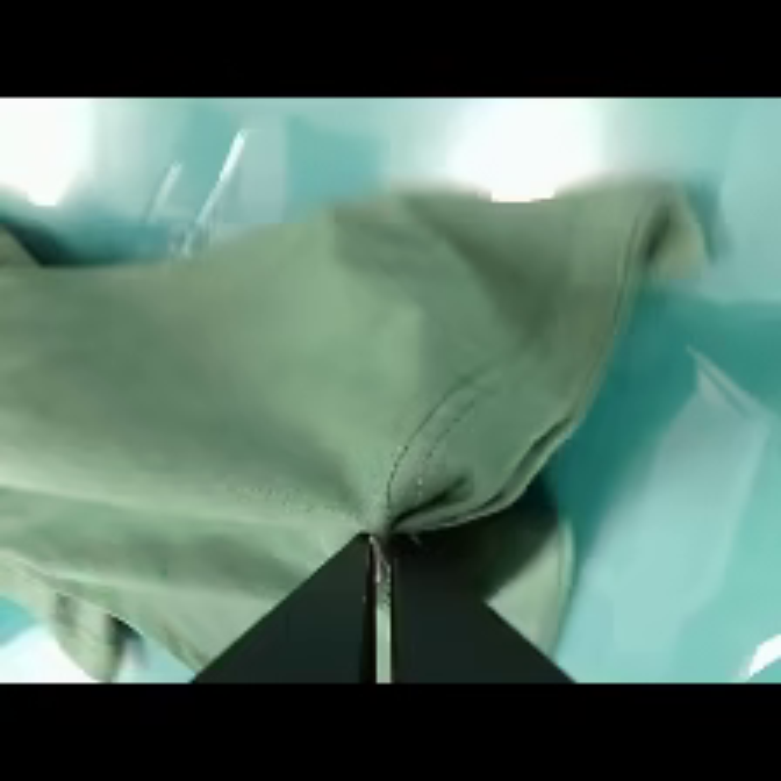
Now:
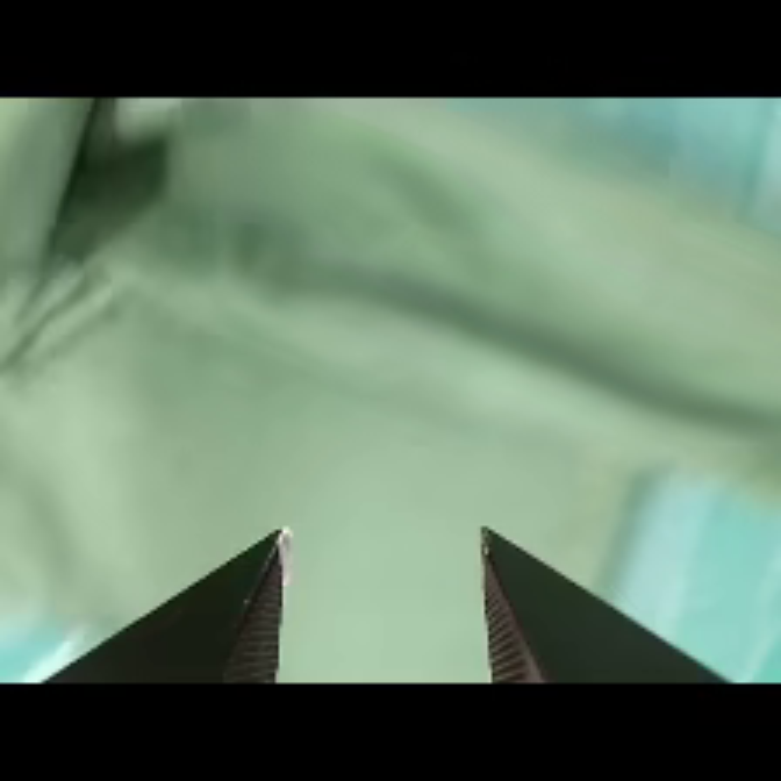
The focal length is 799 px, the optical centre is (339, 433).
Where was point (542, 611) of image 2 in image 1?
on the gripper
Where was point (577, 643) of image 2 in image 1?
on the gripper
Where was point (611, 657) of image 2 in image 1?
on the gripper
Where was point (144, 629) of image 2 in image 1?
on the gripper
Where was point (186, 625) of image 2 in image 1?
on the gripper
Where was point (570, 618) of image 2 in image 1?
on the gripper
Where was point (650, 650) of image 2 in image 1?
on the gripper
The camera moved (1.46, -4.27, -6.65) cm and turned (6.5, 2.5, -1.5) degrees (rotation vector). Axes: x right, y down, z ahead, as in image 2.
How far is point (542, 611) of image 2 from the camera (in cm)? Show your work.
Same point in image 1: it moves with the camera, so can't triangulate
Depth by eye: about 12.5 cm
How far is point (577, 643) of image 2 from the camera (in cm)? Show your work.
Same point in image 1: it moves with the camera, so can't triangulate
Depth by eye: about 11.3 cm
